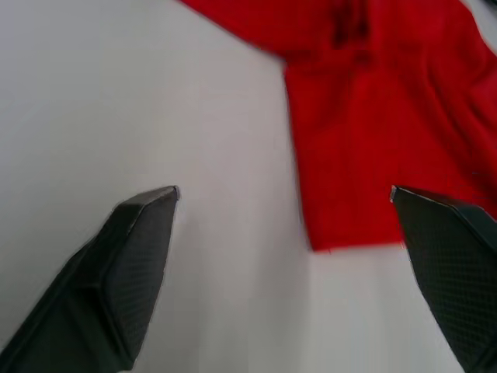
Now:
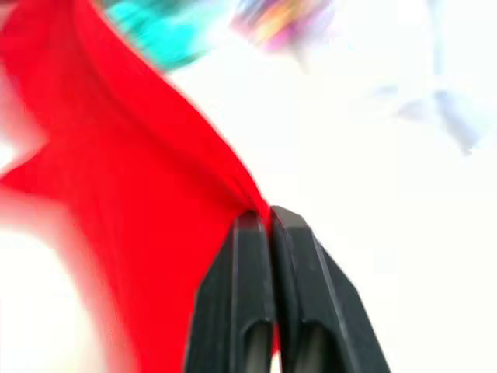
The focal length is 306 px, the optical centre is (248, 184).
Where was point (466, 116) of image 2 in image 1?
out of view
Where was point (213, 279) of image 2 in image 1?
on the gripper
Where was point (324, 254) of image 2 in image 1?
on the gripper
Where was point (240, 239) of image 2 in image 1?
on the gripper
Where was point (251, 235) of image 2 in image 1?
on the gripper
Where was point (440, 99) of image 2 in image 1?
out of view
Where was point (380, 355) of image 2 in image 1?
on the gripper
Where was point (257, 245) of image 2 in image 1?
on the gripper
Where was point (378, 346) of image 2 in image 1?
on the gripper
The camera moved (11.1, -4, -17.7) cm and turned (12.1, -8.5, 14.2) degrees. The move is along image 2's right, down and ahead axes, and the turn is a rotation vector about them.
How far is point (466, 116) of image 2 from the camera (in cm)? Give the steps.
Same point in image 1: out of view, so can't triangulate
Depth by eye ≈ 45.8 cm
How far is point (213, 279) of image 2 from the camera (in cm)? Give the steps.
Same point in image 1: it moves with the camera, so can't triangulate
Depth by eye ≈ 6.5 cm
